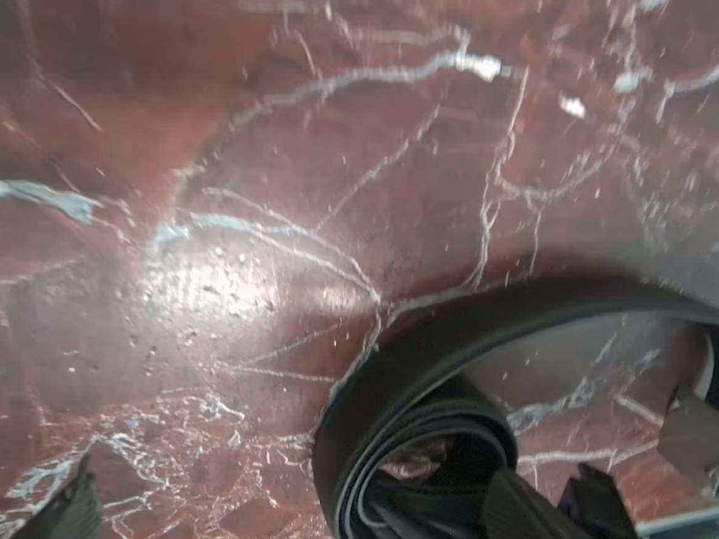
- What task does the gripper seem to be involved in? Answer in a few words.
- Handling or rolling up a belt
- In this picture, how far from the camera is the spot at pixel [184, 467]? Roughly is fine.
- Roughly 8 in from the viewpoint.
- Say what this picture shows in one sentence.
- A partly coiled black belt lies on a shiny reddish-brown marble surface with white veins.
- Which is closest to the camera between the silver buckle located at [698, 435] and the spot at pixel [310, 538]?
- The spot at pixel [310, 538], it seems.
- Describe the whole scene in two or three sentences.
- A glossy reddish-brown stone surface with branching white and grey veins fills most of the view, with a bright patch of reflected light on the left. A black strap that looks like a belt is loosely coiled toward the bottom right, with a metallic piece at the right edge. Dark parts that look like gripper tips show along the bottom, and the image is a little blurry.
